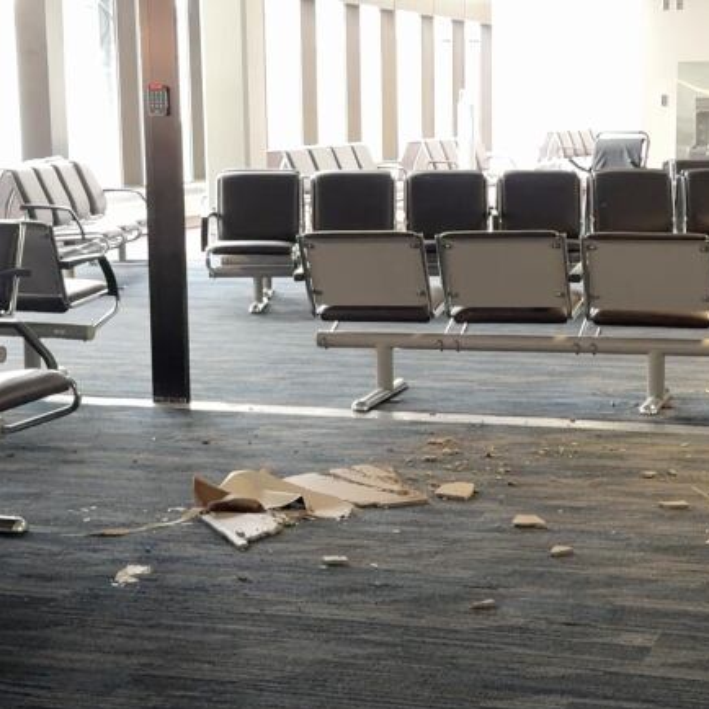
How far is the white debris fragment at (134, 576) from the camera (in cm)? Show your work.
Edges: (112, 579), (151, 569)
Physical span ≈ 11.0 cm
Span in pixels = √((151 - 112)² + (579 - 569)²) = 40 px
Focal length ≈ 1550 px
Distance from the camera = focal length × physical span / span in pixels = 1550 × 11.0 / 40 = 426.2 cm
